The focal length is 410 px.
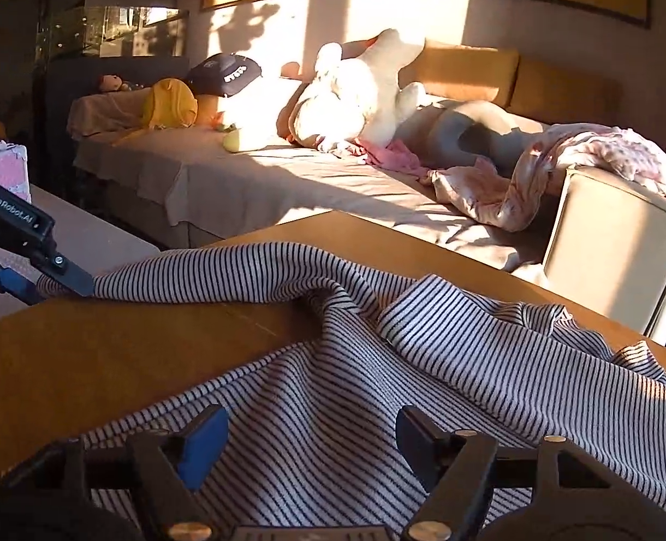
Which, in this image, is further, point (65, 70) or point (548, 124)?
point (65, 70)

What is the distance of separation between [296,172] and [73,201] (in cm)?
143.7

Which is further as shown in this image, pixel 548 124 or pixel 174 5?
pixel 174 5

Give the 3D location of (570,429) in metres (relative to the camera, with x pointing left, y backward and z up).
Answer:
(-0.133, -0.185, -0.083)

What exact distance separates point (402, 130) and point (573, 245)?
0.836 metres

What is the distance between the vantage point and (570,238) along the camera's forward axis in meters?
0.618

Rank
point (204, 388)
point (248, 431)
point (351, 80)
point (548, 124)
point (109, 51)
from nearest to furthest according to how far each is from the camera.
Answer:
1. point (248, 431)
2. point (204, 388)
3. point (548, 124)
4. point (351, 80)
5. point (109, 51)

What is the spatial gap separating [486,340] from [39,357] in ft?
0.934

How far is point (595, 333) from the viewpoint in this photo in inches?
10.81

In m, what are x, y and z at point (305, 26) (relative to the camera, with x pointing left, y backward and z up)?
(0.118, -1.833, 1.267)

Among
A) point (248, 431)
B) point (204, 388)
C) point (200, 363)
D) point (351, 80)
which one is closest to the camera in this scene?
point (248, 431)

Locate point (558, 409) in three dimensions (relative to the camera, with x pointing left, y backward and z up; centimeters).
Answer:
(-13.0, -19.7, -7.5)

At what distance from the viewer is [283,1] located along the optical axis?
1.856 metres

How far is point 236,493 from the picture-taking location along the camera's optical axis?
5.43 inches

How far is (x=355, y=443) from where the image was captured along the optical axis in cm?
16.4

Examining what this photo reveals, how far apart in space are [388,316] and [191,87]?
205.6cm

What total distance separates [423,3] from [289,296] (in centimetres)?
169.5

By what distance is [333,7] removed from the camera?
5.582 ft

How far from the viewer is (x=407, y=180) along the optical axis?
1.095 metres

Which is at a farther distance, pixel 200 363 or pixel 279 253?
pixel 279 253

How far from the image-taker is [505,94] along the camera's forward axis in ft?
4.166

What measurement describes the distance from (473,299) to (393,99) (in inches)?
45.85

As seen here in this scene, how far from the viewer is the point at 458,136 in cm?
122.5
